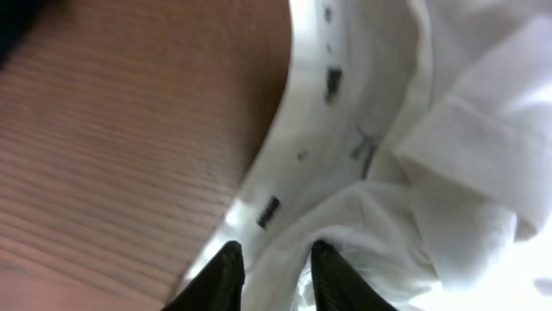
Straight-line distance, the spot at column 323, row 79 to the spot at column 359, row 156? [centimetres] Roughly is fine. 3 centimetres
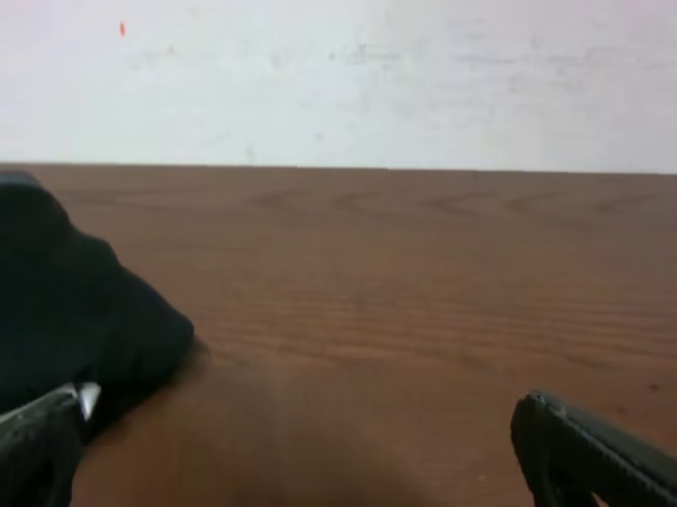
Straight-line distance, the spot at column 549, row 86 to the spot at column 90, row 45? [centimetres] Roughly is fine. 55 centimetres
